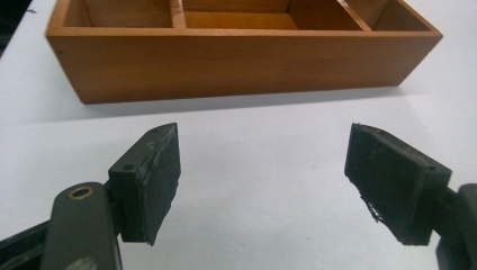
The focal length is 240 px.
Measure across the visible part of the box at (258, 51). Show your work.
True size ≈ 25.5 cm
Edges: (54, 51), (428, 51)
Size in the image = 428 - 54 = 374 px
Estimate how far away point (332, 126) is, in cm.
17.9
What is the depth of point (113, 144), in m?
0.15
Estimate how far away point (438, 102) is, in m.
0.21
